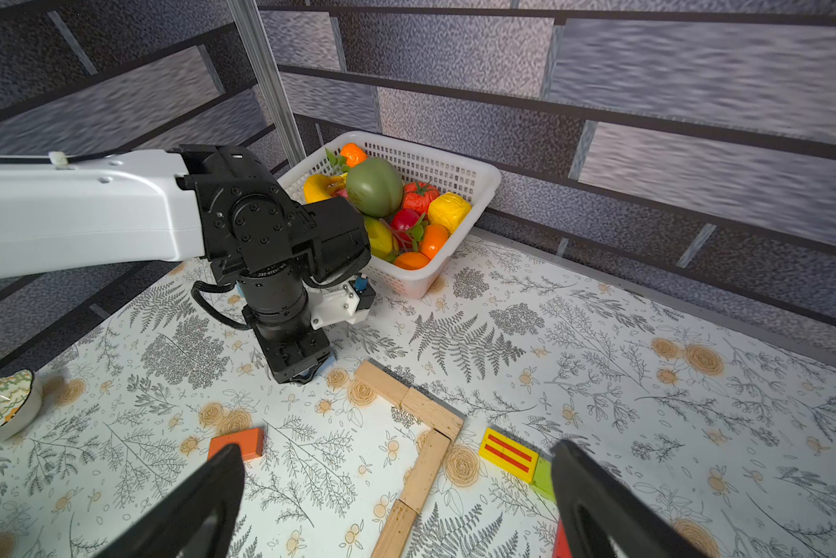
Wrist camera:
Is the orange block at pixel (249, 438) positioned less than 34 inches from the arm's fingertips?
(a) No (b) Yes
b
Estimate how far the yellow block at pixel (503, 452) sits to the left or right of the gripper tips.
(a) 4.6 inches to the left (b) 4.6 inches to the right
b
Is the gripper going to be short of the yellow block at pixel (503, 452) even after moving 20 inches in the direction it points?
(a) Yes (b) No
b
